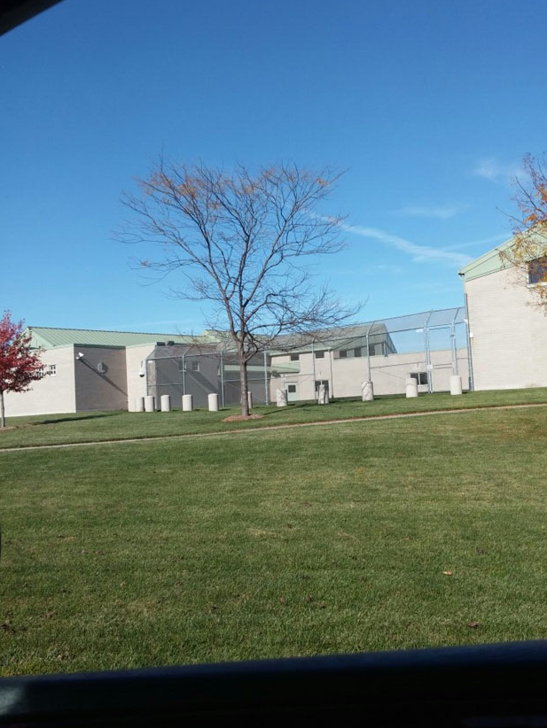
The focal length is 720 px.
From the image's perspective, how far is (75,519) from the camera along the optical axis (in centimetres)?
868

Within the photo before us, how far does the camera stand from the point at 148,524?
824 cm

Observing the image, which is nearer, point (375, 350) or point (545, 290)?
point (545, 290)

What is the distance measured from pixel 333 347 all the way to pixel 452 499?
2293 cm

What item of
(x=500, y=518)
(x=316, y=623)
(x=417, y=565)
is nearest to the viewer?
(x=316, y=623)

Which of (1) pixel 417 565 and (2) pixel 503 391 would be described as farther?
(2) pixel 503 391

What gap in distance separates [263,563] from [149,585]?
108cm

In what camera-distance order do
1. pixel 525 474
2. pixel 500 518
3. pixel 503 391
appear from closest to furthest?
pixel 500 518, pixel 525 474, pixel 503 391

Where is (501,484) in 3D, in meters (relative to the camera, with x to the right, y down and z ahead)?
(3.17, 1.68, 9.95)

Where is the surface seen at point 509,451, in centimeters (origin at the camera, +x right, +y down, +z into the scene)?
(417, 154, 1265)

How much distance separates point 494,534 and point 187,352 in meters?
31.9

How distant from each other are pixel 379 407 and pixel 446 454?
8670mm

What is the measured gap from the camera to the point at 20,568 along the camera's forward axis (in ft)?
21.6

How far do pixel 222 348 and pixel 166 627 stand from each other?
31367mm

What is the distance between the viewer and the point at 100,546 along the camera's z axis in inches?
288

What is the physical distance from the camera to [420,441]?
13.9 meters

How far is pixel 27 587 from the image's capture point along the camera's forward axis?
597 centimetres

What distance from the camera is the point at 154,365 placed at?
3862 centimetres

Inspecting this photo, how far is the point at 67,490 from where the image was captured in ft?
35.4

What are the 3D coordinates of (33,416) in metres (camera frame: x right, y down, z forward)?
(-12.31, 2.70, 37.04)

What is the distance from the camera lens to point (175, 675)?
1194mm

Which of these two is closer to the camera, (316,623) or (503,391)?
(316,623)

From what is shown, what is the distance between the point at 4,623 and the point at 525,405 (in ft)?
52.5
